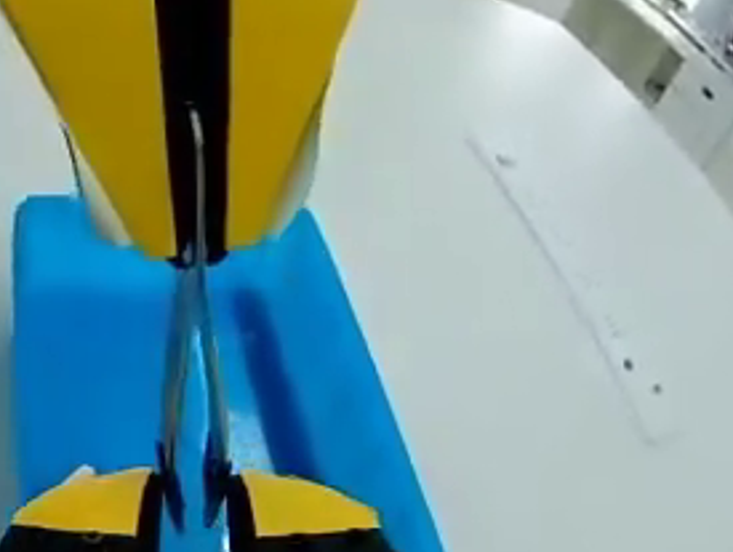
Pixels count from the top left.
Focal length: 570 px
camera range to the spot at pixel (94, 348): 20 centimetres
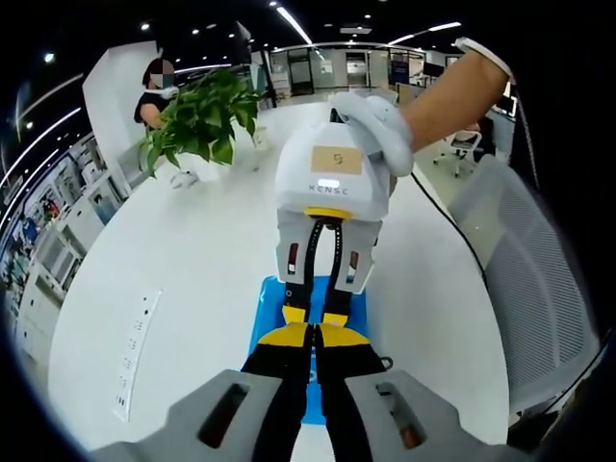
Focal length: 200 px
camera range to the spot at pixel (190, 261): 35 centimetres
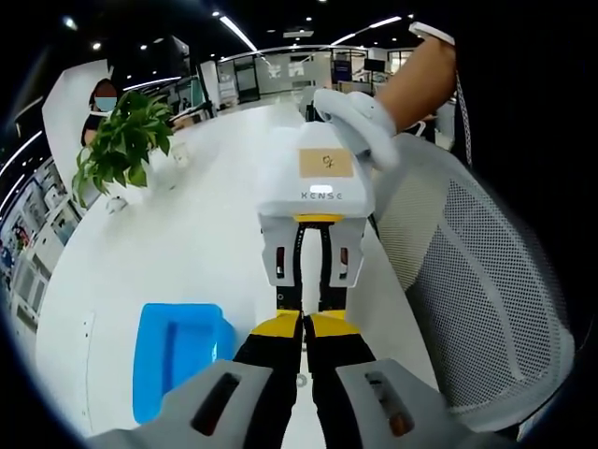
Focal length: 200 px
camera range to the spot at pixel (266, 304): 24 centimetres
